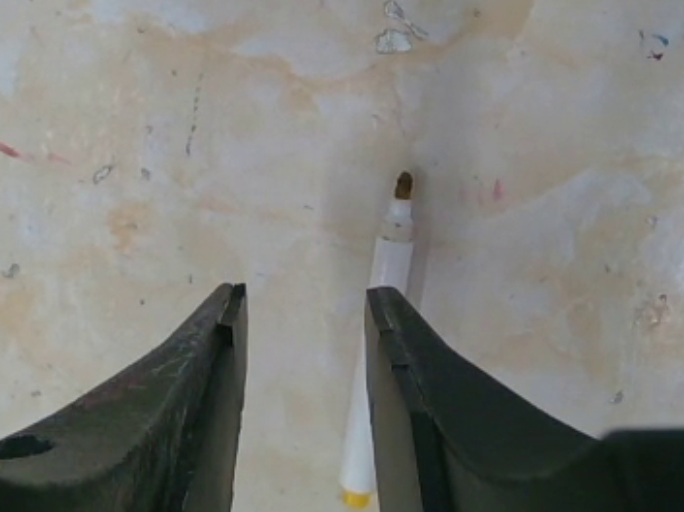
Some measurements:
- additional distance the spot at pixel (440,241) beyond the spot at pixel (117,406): 10 cm
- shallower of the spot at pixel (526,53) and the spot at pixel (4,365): the spot at pixel (526,53)
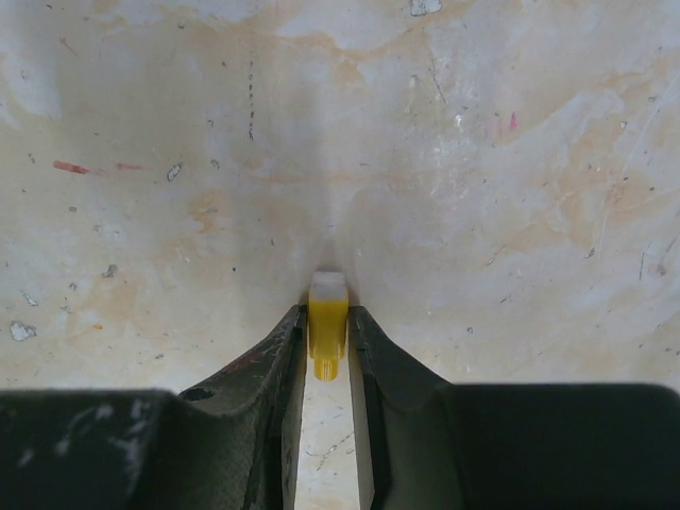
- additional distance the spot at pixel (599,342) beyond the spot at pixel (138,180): 4 cm
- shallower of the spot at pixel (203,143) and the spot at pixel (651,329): the spot at pixel (203,143)
